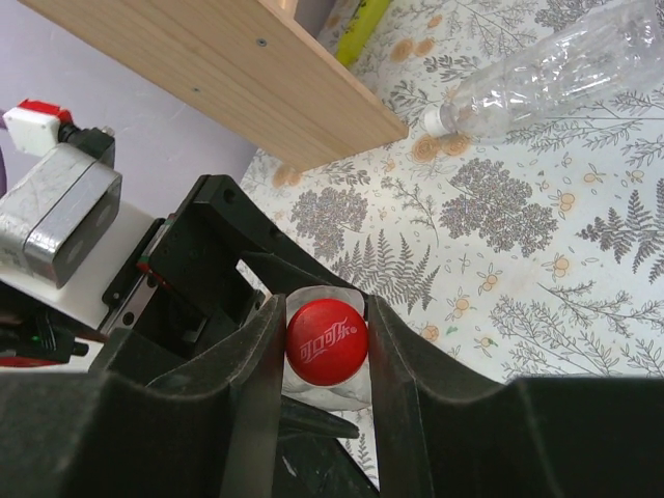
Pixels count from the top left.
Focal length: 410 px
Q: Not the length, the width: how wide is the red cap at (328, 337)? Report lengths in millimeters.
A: Something like 19 mm.
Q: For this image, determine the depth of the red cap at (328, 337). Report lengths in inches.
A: Its depth is about 4.5 in.
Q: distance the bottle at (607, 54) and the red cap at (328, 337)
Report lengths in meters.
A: It comes to 0.391 m.
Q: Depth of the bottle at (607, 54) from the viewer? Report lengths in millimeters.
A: Depth: 351 mm.
